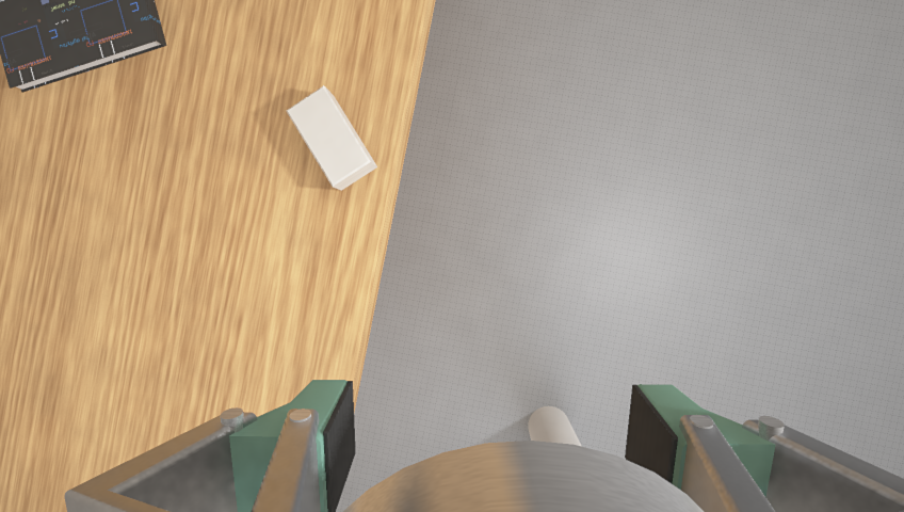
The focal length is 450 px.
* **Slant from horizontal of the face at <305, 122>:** 0 deg
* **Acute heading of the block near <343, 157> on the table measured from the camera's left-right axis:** 58 deg
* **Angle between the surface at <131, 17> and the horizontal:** 0 deg
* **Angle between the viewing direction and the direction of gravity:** 4 deg
